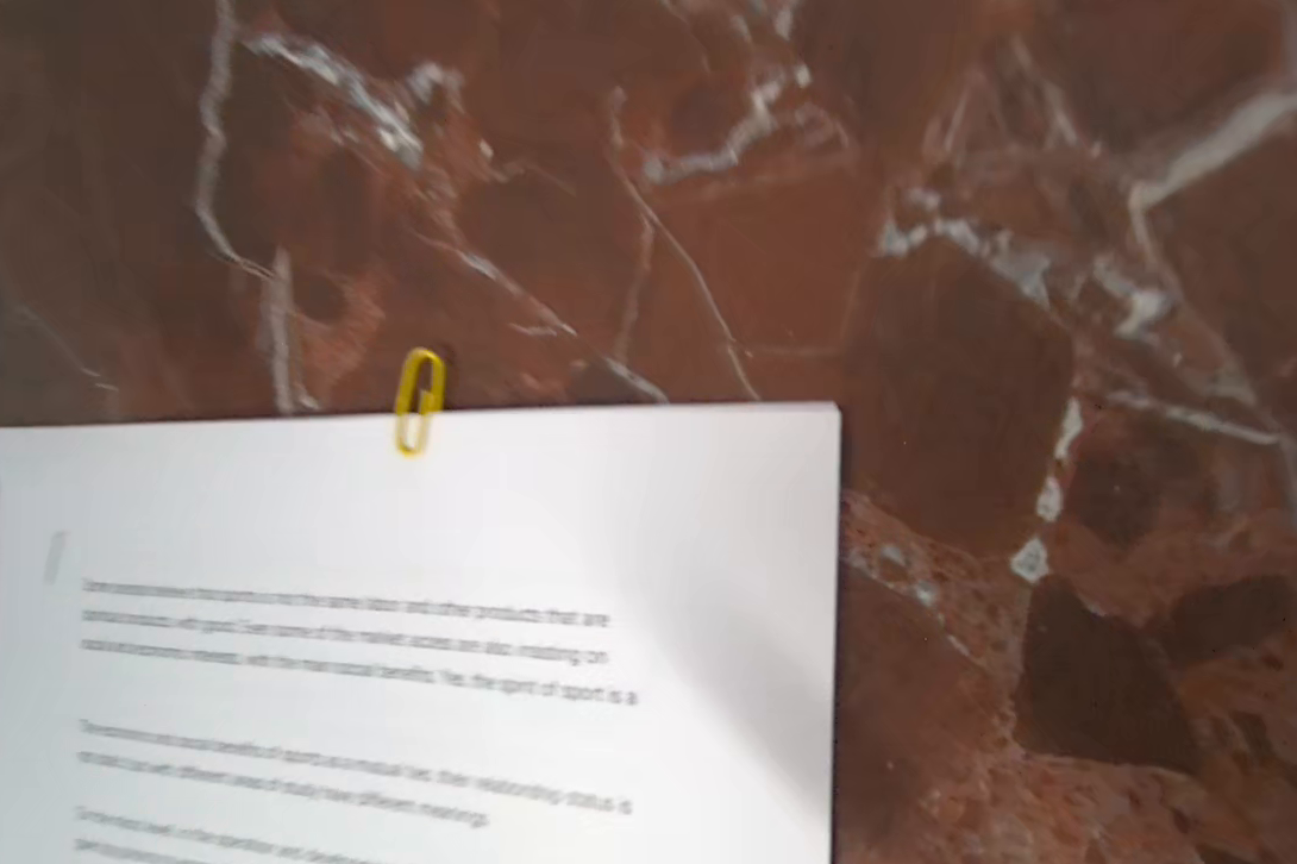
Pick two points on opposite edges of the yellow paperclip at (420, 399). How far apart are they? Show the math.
True span ~ 2.1 cm
Endpoints: (410, 456), (429, 349)
Span in pixels = sqrt((429 - 410)**2 + (456 - 349)**2) = 109 px
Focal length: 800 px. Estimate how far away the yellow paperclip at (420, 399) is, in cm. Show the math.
Depth = focal length * true span / span in pixels = 800 * 2.1 / 109 = 15.4 cm
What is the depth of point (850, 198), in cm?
14.0
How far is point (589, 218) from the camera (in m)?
0.155
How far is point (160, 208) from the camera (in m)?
0.190
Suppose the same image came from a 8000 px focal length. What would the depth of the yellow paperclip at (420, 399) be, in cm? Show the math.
Depth = focal length * true span / span in pixels = 8000 * 2.1 / 109 = 154.1 cm
